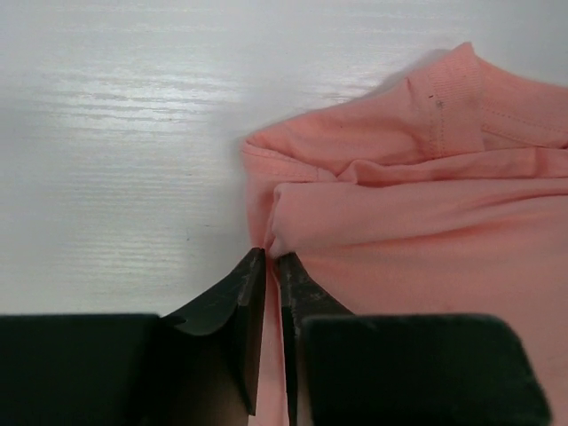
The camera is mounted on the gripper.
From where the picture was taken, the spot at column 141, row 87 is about 14.3 cm away.
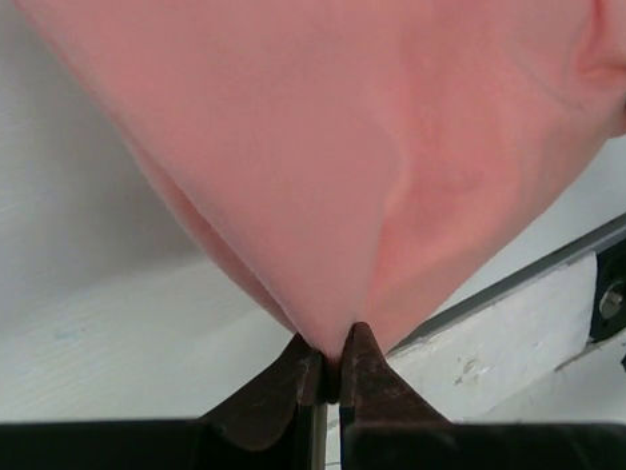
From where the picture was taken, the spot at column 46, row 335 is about 18.2 cm away.
